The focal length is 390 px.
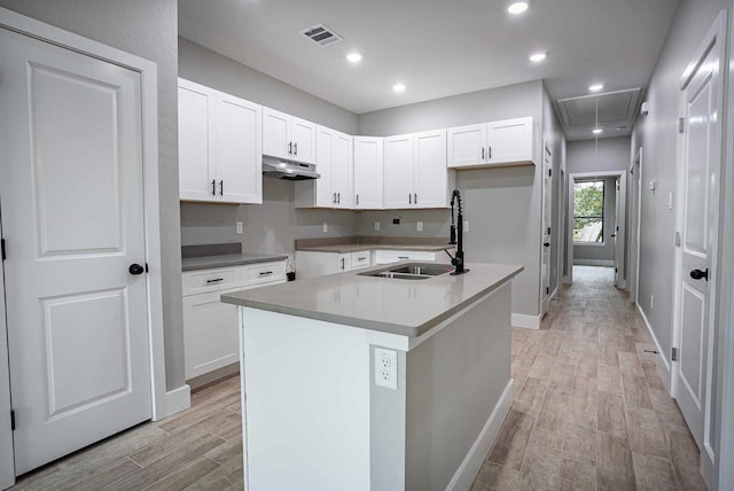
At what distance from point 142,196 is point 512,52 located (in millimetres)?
3309

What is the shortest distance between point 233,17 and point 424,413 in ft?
10.0

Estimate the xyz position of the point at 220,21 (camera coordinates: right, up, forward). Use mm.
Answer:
(-1129, 1732, 2984)

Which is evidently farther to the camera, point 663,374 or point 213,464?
point 663,374

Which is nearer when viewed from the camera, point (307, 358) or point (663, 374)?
point (307, 358)

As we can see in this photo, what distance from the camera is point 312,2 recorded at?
276 centimetres

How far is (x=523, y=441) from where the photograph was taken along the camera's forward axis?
2162mm

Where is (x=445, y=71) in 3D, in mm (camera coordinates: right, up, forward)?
(818, 1809, 4023)

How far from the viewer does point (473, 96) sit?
4.65m

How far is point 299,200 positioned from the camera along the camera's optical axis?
4.45 metres

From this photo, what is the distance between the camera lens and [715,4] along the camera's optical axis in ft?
6.25

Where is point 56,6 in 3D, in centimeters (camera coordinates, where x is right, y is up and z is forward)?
(-152, 117, 189)

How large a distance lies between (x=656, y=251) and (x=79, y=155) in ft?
14.5

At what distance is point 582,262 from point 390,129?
326 inches

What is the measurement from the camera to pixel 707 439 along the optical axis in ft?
5.99

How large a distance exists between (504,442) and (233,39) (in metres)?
3.61

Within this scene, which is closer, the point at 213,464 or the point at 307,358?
the point at 307,358

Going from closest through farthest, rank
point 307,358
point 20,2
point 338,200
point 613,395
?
point 307,358 → point 20,2 → point 613,395 → point 338,200

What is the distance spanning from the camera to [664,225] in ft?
10.2

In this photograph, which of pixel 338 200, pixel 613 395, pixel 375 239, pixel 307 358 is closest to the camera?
pixel 307 358

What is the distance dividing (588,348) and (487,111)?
110 inches

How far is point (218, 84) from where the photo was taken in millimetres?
3609

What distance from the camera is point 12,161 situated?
5.83ft
